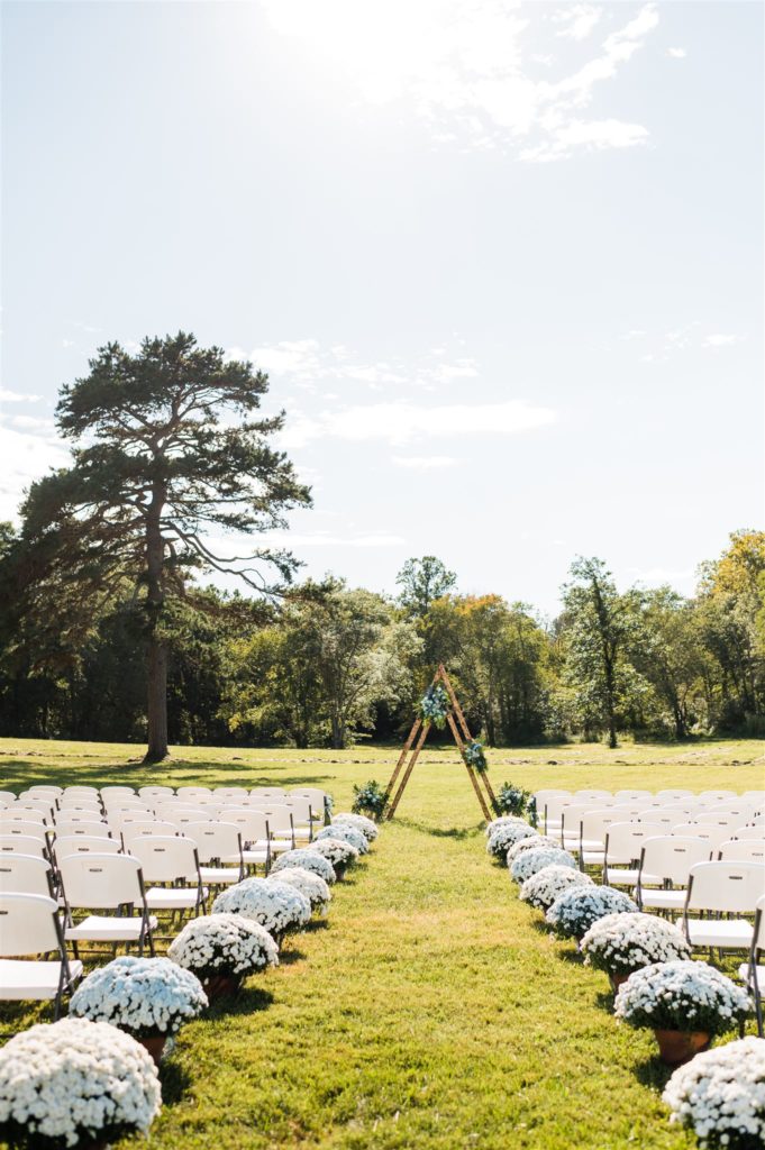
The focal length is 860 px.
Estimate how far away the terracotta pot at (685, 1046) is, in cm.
405.1
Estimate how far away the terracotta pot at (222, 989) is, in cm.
501.6
